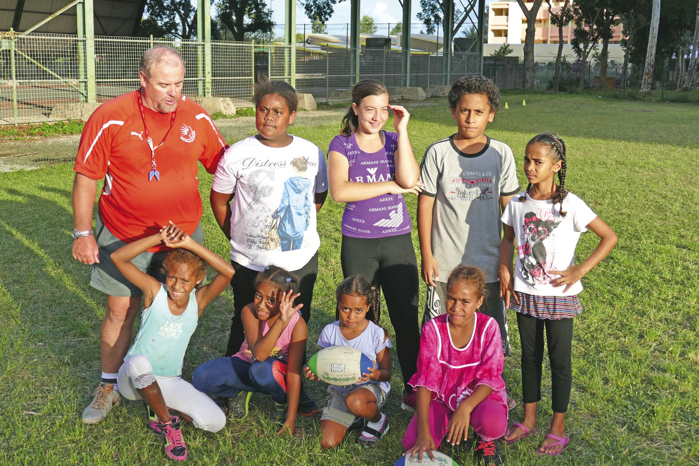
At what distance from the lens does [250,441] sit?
3.25m

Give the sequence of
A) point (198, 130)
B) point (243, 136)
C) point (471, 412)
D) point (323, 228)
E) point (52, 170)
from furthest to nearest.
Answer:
point (243, 136)
point (52, 170)
point (323, 228)
point (198, 130)
point (471, 412)

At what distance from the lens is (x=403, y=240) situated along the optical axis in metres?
3.47

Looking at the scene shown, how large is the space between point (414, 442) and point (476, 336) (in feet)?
2.01

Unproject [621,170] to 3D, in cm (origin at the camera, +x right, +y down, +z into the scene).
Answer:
(478, -110, 1076)

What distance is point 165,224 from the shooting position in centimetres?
353

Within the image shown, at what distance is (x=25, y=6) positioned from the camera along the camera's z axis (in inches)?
956

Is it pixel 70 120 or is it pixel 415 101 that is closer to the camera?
pixel 70 120

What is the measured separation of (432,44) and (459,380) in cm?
5674

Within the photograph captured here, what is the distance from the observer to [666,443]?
10.7ft

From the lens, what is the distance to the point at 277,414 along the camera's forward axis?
3.56 m

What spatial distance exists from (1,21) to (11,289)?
75.9 feet

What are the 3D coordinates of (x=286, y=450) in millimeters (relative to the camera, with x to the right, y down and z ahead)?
(-323, 1121, 3150)

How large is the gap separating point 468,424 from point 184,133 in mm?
2190

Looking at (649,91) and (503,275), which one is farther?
(649,91)

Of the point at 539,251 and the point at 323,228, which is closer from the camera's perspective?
the point at 539,251

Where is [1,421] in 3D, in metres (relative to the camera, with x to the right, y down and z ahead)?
(-1.94, 1.05, 3.42)

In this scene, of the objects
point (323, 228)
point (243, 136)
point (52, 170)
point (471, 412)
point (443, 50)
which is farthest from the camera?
point (443, 50)

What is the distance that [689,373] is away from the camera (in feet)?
12.9

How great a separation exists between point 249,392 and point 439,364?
1118 millimetres

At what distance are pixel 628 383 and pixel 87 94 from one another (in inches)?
616

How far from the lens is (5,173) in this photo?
10172 mm

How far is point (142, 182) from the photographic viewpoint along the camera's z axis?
11.1 feet
